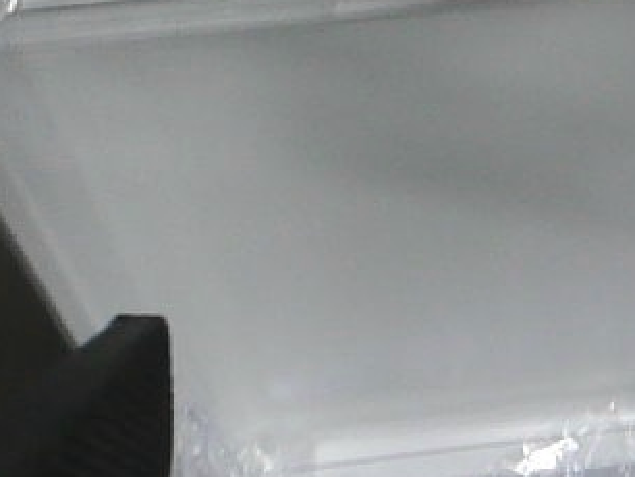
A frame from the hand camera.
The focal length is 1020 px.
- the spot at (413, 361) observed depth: 523 mm.
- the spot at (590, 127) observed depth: 401 mm.
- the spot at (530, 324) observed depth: 505 mm.
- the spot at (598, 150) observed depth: 410 mm.
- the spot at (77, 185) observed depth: 384 mm.
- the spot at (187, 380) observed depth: 501 mm.
